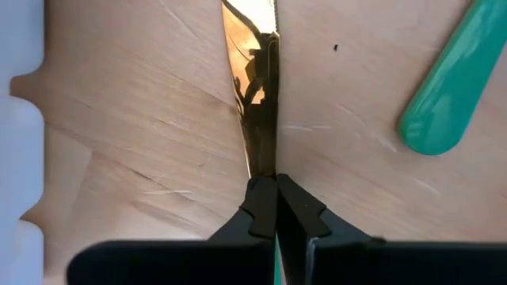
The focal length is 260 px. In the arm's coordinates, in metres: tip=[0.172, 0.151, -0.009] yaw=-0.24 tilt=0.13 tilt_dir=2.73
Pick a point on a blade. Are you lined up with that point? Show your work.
Blade: pixel (264, 168)
Spot straight below the gripper: (277, 184)
Offset right in the image ≈ -0.006 m
Offset up in the image ≈ 0.008 m
Image right, in the arm's axes = (cos(yaw), sin(yaw)) = (cos(-0.24), sin(-0.24)) = (0.971, -0.238)
Image up, in the arm's axes = (-sin(yaw), cos(yaw)) = (0.238, 0.971)
Move = offset right × image right + offset up × image up = -0.006 × (0.971, -0.238) + 0.008 × (0.238, 0.971) = (-0.004, 0.009) m
Goal = tip + move = (0.172, 0.151) + (-0.004, 0.009) = (0.168, 0.160) m
Distance to move = √((-0.004)² + 0.009²) = 0.010 m
Lined up (within 0.02 m)? 0.010 < 0.02, so yes
